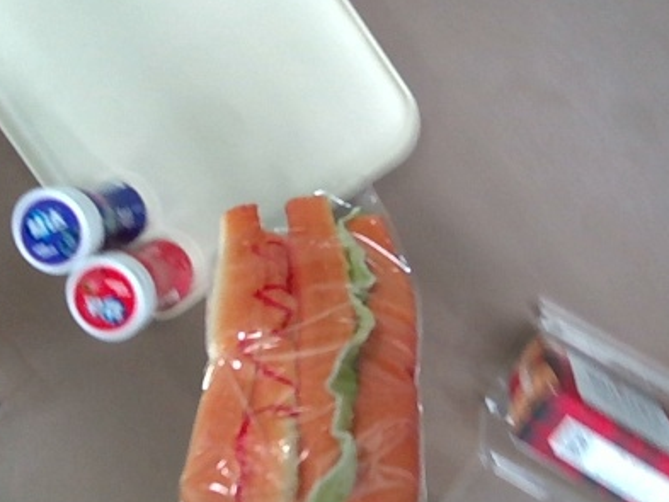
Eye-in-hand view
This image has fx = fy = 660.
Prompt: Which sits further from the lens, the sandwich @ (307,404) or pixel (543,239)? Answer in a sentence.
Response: Given pixel (543,239) and the sandwich @ (307,404), the farther one from the lens is pixel (543,239).

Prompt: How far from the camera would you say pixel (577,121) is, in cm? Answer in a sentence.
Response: The range from the camera to pixel (577,121) is 42.9 cm.

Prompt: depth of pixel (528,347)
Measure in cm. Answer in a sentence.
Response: Along the camera's viewing axis, pixel (528,347) is 42.7 cm out.

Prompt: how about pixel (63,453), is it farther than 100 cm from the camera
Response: no

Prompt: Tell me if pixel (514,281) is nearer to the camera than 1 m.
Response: yes

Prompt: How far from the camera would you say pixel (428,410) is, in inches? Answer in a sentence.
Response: The distance between the lens and pixel (428,410) is 19.1 in.

